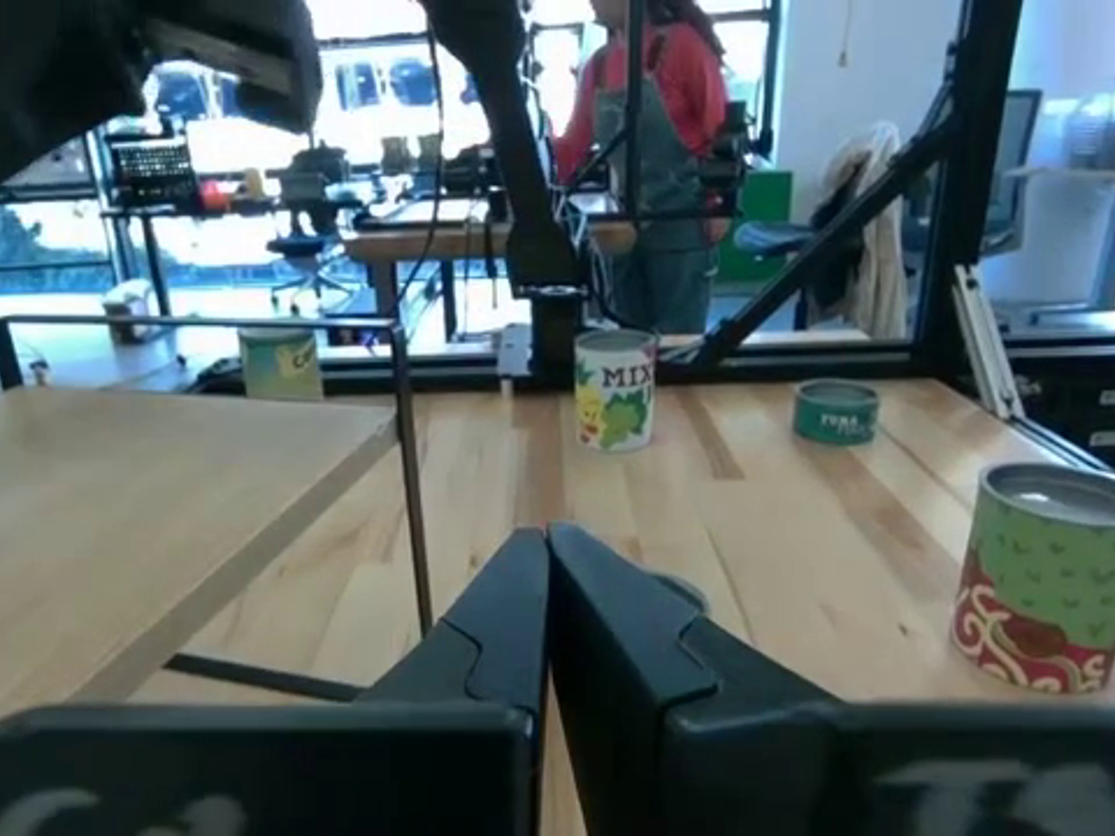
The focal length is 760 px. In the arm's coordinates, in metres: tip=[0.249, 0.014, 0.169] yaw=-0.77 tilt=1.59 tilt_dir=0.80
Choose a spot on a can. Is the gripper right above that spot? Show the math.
Can: at (1065, 521)
Spot straight below the gripper: (544, 757)
Gap right in the picture ≈ 0.228 m
Gap up in the picture ≈ 0.179 m
Picture right, in the arm's axes = (cos(yaw), sin(yaw)) = (cos(-0.77), sin(-0.77)) = (0.718, -0.696)
Picture up, in the arm's axes = (-sin(yaw), cos(yaw)) = (0.696, 0.718)
Move = gap right × picture right + gap up × picture up = 0.228 × (0.718, -0.696) + 0.179 × (0.696, 0.718) = (0.288, -0.030) m
Target = tip + move = (0.249, 0.014) + (0.288, -0.030) = (0.537, -0.016) m
Distance to move = √(0.288² + (-0.030)²) = 0.290 m
Lined up (within 0.02 m)? 0.290 ≥ 0.02, so no
